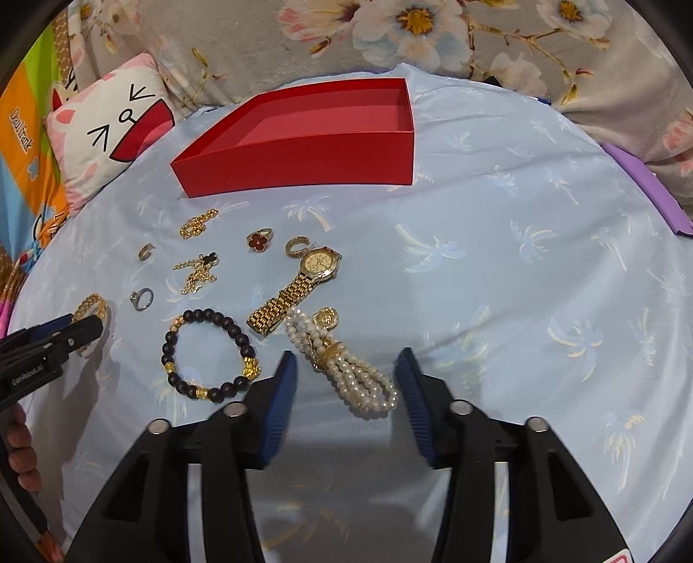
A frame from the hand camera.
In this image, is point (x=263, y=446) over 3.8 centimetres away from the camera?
Yes

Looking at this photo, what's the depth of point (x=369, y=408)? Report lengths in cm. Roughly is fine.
Approximately 11 centimetres.

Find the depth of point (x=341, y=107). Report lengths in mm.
360 millimetres, roughly.

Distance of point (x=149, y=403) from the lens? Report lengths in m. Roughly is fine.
The depth is 0.12 metres.

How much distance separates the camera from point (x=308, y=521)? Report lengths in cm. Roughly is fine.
Depth: 8 centimetres.

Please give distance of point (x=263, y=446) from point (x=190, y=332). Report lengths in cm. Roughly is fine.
Estimated: 11 centimetres.

